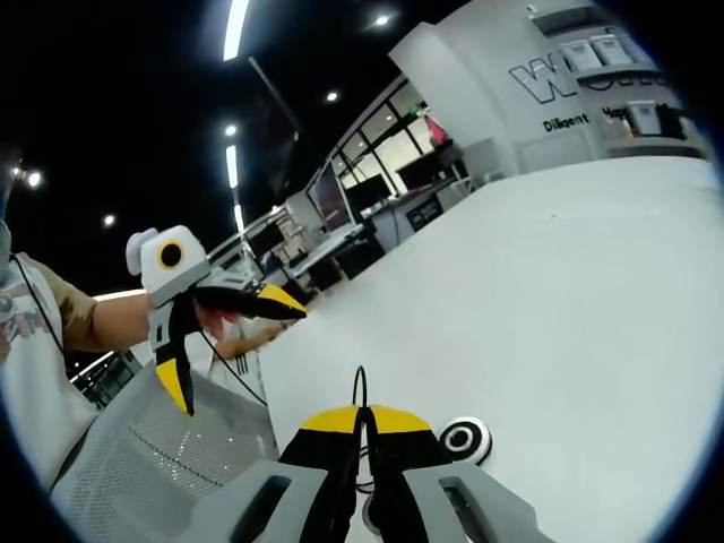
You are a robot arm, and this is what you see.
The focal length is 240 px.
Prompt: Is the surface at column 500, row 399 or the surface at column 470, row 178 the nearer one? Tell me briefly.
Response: Looks like the surface at column 500, row 399.

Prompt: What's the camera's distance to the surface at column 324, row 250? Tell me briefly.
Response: Somewhere near 708 millimetres.

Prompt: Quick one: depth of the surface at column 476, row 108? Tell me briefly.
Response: 1516 millimetres or so.

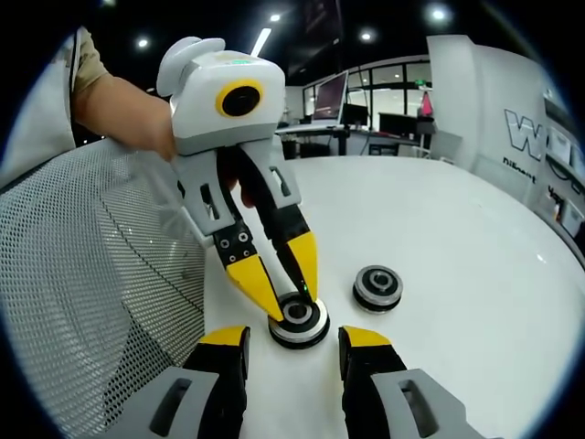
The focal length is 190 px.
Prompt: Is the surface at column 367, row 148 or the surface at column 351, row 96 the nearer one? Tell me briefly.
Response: Looks like the surface at column 367, row 148.

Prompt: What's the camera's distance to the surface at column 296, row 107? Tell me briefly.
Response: Somewhere near 4127 millimetres.

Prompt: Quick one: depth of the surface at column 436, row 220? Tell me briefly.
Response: 262 millimetres or so.

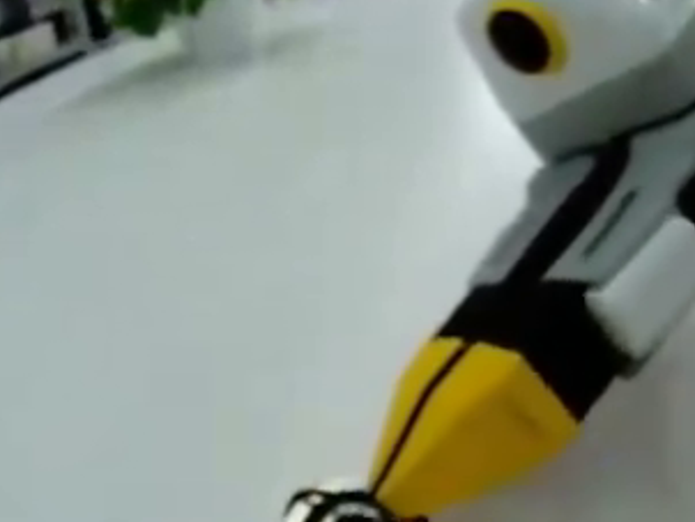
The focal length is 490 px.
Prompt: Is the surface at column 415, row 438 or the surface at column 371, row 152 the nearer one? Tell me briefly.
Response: Looks like the surface at column 415, row 438.

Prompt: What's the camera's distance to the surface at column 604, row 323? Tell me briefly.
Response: Somewhere near 93 millimetres.

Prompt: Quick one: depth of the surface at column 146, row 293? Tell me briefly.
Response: 241 millimetres or so.

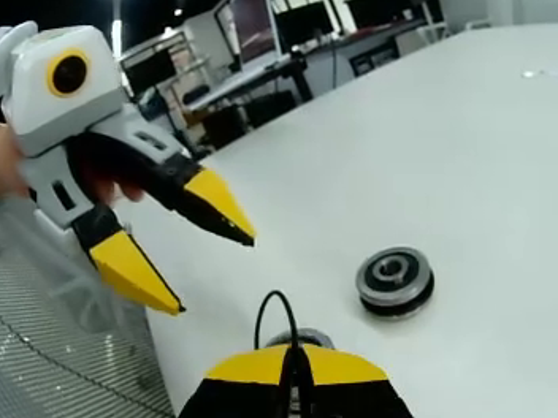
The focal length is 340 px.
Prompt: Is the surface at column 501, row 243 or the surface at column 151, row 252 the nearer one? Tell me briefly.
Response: Looks like the surface at column 501, row 243.

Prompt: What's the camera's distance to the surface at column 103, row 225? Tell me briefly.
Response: Somewhere near 148 millimetres.

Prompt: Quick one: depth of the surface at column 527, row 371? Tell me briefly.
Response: 105 millimetres or so.

